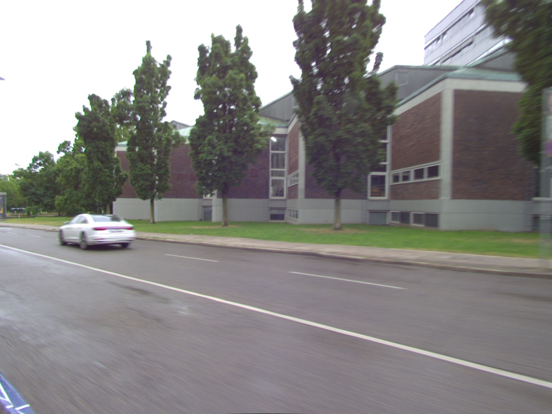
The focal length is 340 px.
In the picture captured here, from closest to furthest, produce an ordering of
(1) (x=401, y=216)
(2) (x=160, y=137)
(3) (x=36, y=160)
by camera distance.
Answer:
(1) (x=401, y=216) < (2) (x=160, y=137) < (3) (x=36, y=160)

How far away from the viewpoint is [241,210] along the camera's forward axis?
32737mm

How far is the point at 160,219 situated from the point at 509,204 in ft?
107

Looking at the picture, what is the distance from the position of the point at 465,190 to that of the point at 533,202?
13.9ft

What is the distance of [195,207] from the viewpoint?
39270mm

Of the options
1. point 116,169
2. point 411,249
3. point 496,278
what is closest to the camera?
point 496,278

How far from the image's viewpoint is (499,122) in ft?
65.9

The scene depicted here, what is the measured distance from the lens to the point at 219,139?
79.3ft

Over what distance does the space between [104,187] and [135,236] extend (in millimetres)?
28334

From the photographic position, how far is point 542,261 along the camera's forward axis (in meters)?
10.1

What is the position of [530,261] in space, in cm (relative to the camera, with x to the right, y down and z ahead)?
(722, 150, 997)

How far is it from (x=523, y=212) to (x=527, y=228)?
3.04 ft

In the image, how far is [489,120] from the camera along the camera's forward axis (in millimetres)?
19983

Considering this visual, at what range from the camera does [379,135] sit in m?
18.8

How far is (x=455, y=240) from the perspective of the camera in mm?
15337

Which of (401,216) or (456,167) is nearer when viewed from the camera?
(456,167)

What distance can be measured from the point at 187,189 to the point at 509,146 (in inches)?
1195

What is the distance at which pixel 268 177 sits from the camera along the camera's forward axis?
33.0 metres

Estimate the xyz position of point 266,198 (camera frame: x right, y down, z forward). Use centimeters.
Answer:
(-96, -76, 3296)

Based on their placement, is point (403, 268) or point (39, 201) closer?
point (403, 268)

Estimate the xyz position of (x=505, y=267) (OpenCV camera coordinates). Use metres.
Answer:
(6.03, 1.55, 9.21)

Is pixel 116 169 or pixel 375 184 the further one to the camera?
pixel 116 169

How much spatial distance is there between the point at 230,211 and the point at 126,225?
19.3 meters
